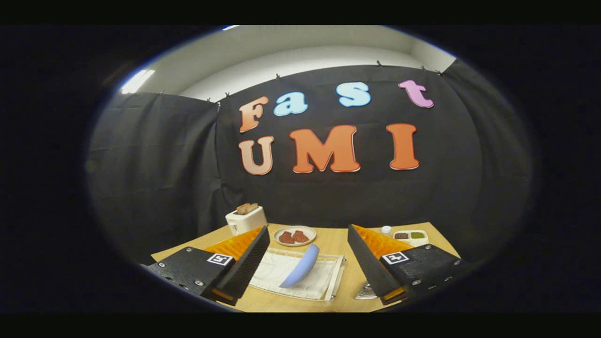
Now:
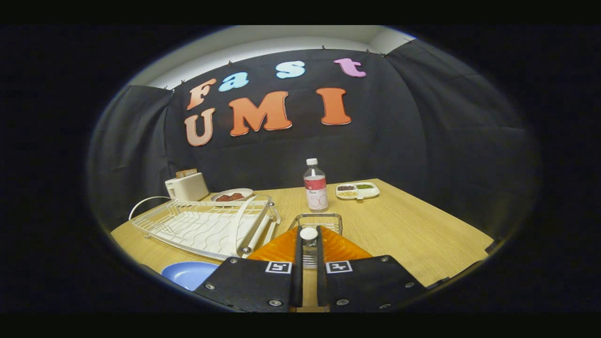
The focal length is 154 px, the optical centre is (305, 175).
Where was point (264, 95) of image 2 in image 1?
[330, 129]
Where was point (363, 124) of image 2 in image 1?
[430, 169]
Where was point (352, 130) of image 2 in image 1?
[419, 176]
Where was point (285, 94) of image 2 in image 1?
[353, 129]
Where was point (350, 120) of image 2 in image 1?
[418, 165]
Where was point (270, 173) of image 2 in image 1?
[333, 212]
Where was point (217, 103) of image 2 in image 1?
[275, 130]
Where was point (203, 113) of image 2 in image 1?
[260, 141]
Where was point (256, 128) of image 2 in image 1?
[322, 168]
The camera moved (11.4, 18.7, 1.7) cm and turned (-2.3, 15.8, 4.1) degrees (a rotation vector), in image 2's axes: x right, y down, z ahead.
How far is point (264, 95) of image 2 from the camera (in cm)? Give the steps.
Match in image 1: (330, 129)
Lens distortion: too large to triangulate
Depth by eye ≈ 65.2 cm
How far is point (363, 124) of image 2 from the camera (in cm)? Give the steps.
Match in image 1: (430, 169)
Lens distortion: too large to triangulate
Depth by eye ≈ 66.2 cm
